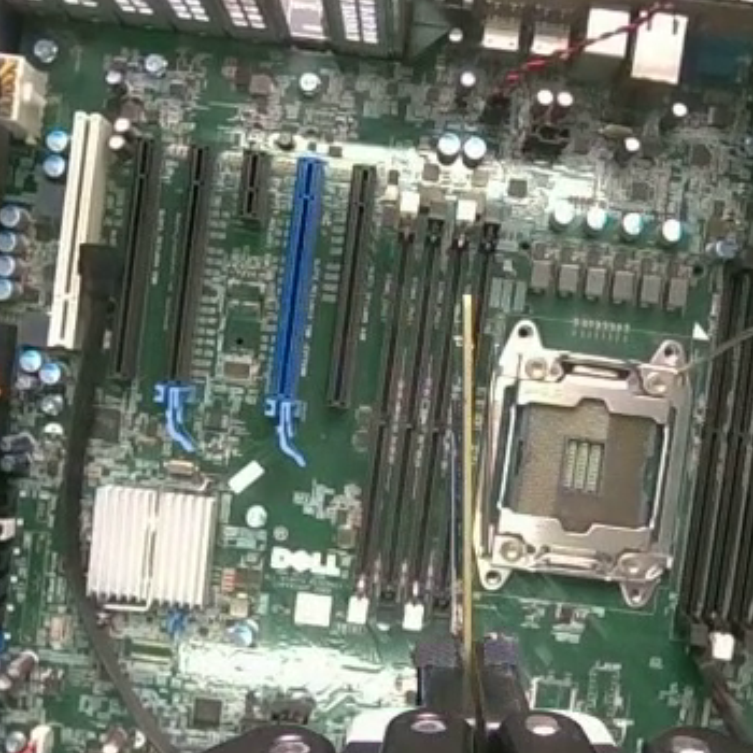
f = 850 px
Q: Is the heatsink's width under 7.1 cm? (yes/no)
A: Yes.
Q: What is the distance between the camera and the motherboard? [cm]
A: About 32.2 cm.
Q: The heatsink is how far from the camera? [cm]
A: About 31.7 cm.
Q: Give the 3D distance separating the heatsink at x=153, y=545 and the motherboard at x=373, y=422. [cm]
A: About 9.4 cm.
